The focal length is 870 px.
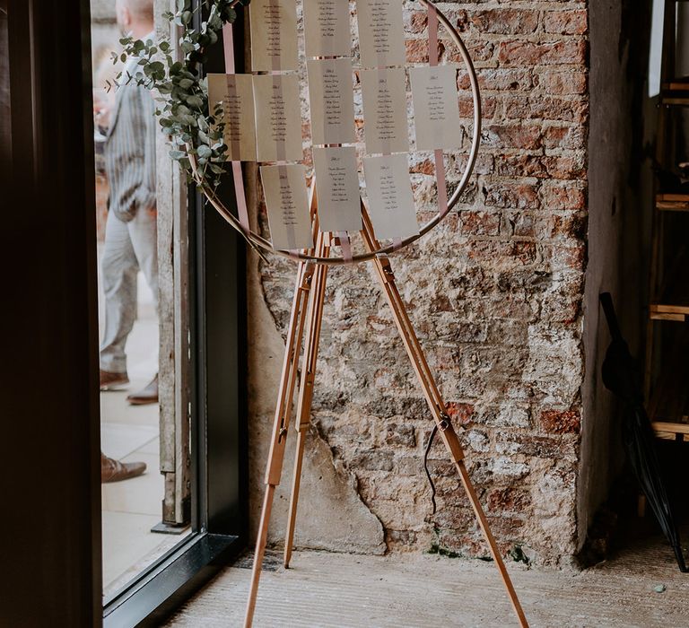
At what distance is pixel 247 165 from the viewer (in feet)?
9.02

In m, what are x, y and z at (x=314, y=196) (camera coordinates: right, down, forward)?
(-0.08, -0.30, 2.19)

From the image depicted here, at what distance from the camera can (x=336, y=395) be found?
8.95 ft

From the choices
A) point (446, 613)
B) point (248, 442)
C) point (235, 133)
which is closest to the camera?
point (235, 133)

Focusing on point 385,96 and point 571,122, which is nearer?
point 385,96

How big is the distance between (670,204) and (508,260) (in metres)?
0.65

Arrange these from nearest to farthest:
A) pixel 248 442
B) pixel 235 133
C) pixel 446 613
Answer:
pixel 235 133, pixel 446 613, pixel 248 442

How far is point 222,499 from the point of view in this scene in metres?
2.77

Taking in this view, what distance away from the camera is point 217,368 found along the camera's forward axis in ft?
8.96

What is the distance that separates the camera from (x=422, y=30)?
2.51m

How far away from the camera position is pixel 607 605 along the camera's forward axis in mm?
2404

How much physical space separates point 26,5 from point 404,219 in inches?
37.8

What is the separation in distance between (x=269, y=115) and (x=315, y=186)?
20 cm

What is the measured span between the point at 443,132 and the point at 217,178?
561 millimetres

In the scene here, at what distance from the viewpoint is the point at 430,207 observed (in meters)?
2.60

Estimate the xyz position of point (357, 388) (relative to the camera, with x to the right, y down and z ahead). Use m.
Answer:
(0.04, 0.23, 2.71)

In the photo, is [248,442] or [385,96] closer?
[385,96]

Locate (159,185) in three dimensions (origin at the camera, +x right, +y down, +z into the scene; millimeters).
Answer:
(-549, -381, 2578)

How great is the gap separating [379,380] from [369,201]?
0.74 m

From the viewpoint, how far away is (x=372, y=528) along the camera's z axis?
9.01ft

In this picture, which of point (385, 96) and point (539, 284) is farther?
point (539, 284)

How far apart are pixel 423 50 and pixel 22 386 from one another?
1494mm

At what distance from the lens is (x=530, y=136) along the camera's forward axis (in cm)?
250
